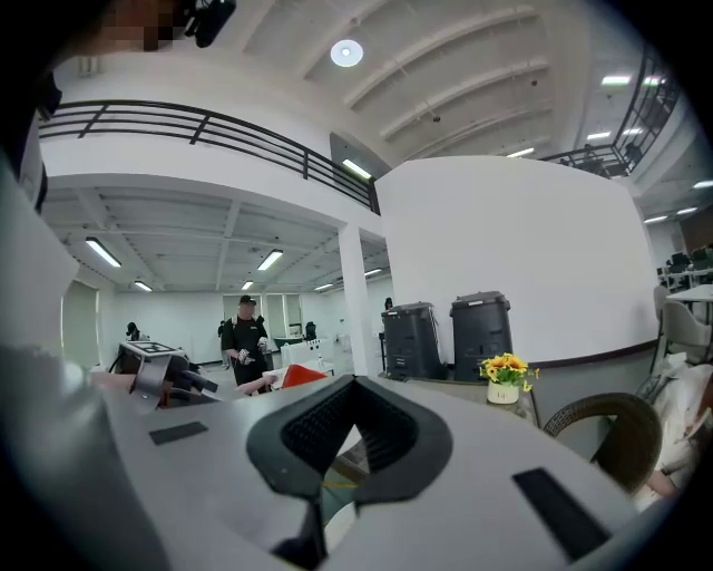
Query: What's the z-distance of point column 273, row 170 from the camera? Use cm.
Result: 152.0 cm
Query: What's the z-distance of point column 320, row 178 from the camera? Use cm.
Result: 222.7 cm
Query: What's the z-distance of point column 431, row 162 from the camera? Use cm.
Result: 219.1 cm
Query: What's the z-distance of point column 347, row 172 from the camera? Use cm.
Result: 263.0 cm
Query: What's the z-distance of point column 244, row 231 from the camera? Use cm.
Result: 223.5 cm
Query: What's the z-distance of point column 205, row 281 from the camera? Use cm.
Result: 376.9 cm
